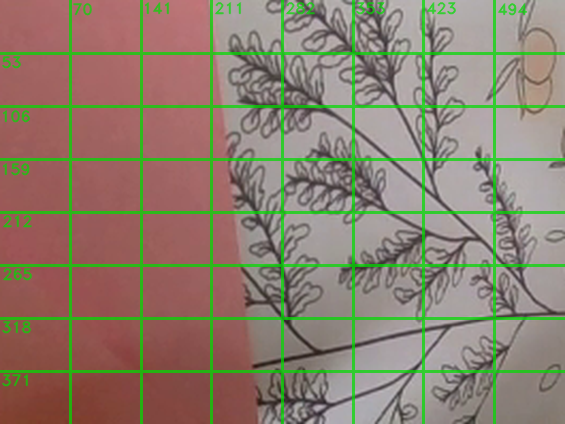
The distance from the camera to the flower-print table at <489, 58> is 126 millimetres.
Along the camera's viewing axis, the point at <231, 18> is 96 millimetres out.
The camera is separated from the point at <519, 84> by 131 millimetres.
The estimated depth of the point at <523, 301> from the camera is 141 millimetres.
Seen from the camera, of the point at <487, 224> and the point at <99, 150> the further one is the point at <487, 224>.
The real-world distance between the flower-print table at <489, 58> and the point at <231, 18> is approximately 48 millimetres.
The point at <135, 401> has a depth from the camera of 91 millimetres.
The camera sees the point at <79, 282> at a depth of 85 millimetres.
